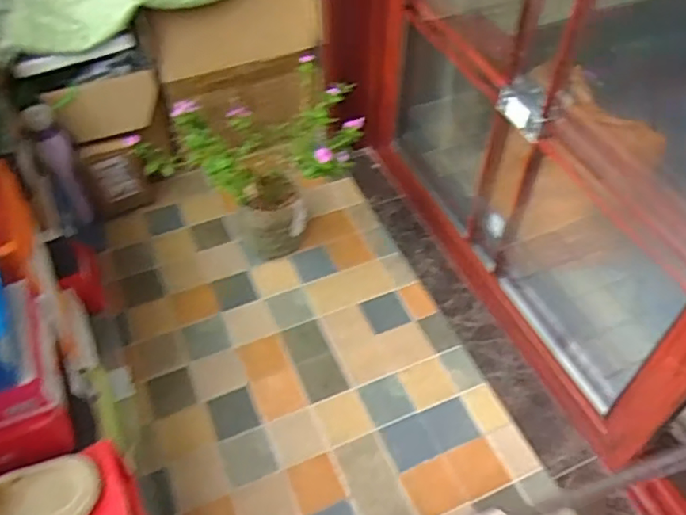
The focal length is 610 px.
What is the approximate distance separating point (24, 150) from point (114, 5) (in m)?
0.42

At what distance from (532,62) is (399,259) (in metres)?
0.57

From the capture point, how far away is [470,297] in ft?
4.72

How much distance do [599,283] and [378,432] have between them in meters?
0.69

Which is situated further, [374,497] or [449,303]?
[449,303]

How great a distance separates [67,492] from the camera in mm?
862

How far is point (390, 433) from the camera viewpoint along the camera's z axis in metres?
1.23

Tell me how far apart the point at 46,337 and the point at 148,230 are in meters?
0.70

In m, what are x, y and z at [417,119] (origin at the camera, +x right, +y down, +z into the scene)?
(0.218, -0.402, 1.764)

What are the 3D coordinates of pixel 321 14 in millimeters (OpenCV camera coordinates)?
(-58, -642, 1605)

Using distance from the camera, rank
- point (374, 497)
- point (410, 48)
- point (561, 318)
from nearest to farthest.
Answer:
1. point (374, 497)
2. point (561, 318)
3. point (410, 48)

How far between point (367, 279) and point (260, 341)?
0.30 metres

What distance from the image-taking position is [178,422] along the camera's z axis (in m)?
1.24

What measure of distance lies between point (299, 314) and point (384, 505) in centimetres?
45.5

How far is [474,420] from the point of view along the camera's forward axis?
1.25 m

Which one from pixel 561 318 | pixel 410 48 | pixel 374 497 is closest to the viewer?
pixel 374 497

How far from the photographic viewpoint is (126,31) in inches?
54.90

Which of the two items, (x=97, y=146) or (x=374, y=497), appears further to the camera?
(x=97, y=146)

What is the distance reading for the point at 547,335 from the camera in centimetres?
137.5

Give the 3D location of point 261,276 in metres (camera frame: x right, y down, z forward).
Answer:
(-0.199, 0.047, 1.484)

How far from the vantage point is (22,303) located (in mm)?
930

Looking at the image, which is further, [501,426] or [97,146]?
[97,146]

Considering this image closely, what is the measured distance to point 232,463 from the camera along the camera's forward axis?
118.6 centimetres
